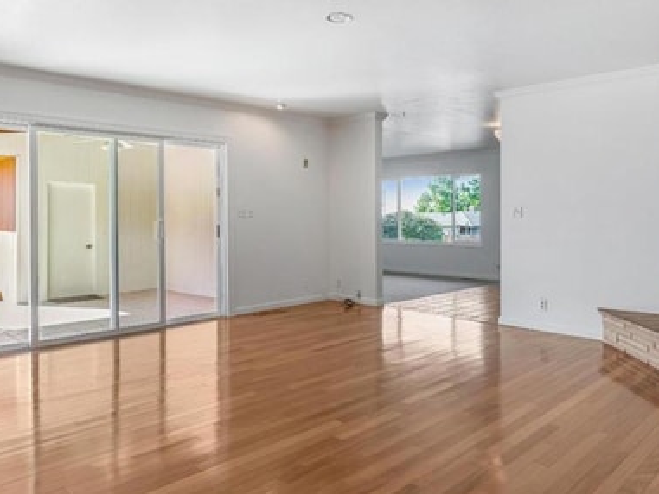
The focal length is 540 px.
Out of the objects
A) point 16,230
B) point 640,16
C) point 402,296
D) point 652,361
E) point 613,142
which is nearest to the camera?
point 640,16

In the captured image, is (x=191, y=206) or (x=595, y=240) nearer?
(x=595, y=240)

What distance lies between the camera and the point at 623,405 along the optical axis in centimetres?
316

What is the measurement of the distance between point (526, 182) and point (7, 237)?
4.99 m

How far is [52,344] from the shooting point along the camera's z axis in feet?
18.0

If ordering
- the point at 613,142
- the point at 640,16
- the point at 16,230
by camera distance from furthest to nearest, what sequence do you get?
the point at 16,230 > the point at 613,142 > the point at 640,16

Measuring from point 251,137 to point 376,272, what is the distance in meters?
2.31

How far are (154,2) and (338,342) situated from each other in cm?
317

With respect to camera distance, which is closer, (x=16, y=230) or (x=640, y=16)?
(x=640, y=16)

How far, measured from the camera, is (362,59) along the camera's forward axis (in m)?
4.49

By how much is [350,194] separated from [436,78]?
2624 mm

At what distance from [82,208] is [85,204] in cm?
5

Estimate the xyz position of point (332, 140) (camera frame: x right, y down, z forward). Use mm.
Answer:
(76, -1502, 7583)

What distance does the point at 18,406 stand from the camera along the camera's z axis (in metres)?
3.75

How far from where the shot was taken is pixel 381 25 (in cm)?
363

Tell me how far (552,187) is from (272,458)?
378cm

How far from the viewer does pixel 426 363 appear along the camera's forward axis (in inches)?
169

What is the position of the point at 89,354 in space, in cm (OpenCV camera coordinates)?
(-203, 92, 508)

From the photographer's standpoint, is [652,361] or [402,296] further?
[402,296]

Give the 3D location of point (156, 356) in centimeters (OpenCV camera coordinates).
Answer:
(-143, 92, 491)

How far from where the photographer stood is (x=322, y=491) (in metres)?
2.40

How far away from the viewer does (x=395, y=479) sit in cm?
246

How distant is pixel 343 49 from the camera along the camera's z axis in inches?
166
